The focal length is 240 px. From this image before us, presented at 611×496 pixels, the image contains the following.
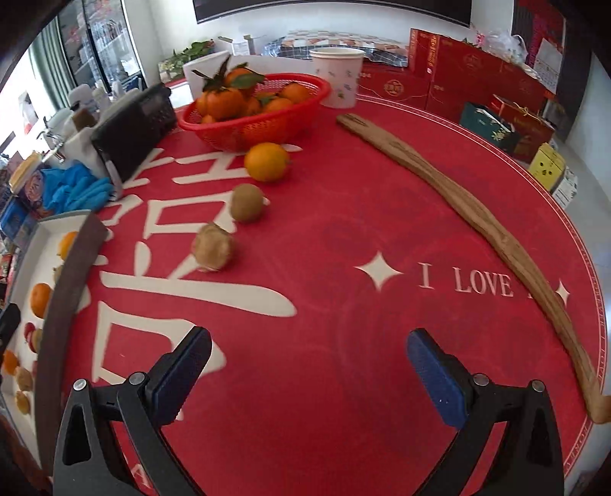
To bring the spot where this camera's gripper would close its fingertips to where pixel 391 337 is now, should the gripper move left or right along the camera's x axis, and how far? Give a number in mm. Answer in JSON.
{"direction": "right", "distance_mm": 46}

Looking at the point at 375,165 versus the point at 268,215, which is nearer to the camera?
the point at 268,215

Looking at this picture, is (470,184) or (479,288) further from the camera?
(470,184)

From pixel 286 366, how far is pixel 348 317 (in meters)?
0.044

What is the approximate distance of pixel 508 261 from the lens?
5.23 inches

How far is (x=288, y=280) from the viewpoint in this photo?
0.144m

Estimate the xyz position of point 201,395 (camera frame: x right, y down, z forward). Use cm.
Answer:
(-6.1, 7.7, 10.9)

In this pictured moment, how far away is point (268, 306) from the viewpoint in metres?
0.136

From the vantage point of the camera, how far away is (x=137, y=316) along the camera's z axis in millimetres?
135

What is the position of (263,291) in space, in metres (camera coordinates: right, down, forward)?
(-0.027, 0.019, 0.141)

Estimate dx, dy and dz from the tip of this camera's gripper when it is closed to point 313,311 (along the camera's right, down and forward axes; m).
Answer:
(0.002, -0.008, 0.004)

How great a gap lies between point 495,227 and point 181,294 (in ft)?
0.802

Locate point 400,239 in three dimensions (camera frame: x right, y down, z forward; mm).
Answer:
(64, -15, 155)

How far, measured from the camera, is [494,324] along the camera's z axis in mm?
116

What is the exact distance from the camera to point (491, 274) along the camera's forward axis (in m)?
0.135

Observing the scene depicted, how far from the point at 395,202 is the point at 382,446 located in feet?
0.549

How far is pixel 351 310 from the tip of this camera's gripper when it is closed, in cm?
2.6

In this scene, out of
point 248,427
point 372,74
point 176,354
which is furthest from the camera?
point 372,74

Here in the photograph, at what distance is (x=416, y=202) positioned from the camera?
0.564 ft

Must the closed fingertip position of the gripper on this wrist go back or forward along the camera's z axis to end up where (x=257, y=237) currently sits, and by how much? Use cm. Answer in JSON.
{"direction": "forward", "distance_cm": 3.3}

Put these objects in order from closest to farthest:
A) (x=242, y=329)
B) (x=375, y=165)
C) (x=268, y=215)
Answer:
(x=242, y=329)
(x=268, y=215)
(x=375, y=165)

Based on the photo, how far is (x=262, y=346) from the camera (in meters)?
0.124

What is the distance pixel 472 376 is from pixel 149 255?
22.0 cm

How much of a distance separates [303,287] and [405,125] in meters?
0.247

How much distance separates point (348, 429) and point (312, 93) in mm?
316

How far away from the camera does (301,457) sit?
0.090 metres

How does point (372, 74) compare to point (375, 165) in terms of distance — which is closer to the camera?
point (375, 165)
